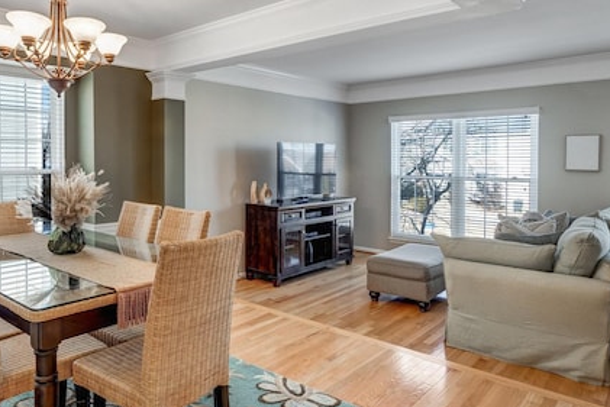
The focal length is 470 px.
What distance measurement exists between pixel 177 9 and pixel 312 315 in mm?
2768

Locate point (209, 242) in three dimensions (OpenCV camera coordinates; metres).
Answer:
(-0.36, 0.14, 1.70)

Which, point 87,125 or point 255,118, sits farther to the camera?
point 255,118

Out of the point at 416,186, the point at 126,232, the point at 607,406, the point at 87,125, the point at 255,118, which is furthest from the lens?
the point at 416,186

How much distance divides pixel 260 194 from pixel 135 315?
3.72 meters

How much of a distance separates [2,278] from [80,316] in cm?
59

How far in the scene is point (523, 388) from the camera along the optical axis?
296cm

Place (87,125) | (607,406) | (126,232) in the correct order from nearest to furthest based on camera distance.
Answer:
1. (607,406)
2. (126,232)
3. (87,125)

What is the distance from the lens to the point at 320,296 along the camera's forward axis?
4.82 meters

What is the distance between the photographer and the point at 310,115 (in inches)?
260

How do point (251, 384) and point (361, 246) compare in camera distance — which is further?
point (361, 246)

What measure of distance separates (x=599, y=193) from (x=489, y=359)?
3.14 meters

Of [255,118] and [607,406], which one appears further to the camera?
[255,118]

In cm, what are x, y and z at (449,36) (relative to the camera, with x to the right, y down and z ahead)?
(130, -152, 448)

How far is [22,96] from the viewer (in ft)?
12.7

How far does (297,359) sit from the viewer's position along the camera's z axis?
3232 mm

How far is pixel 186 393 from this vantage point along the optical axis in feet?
5.94

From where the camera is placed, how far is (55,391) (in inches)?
64.9

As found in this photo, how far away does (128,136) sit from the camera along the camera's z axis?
173 inches

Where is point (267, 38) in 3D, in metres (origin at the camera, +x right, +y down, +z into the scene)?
(-0.30, -1.26, 3.57)

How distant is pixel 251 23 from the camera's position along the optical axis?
12.0ft

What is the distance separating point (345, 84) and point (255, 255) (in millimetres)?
3163

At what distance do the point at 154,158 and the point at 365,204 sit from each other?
12.0 feet
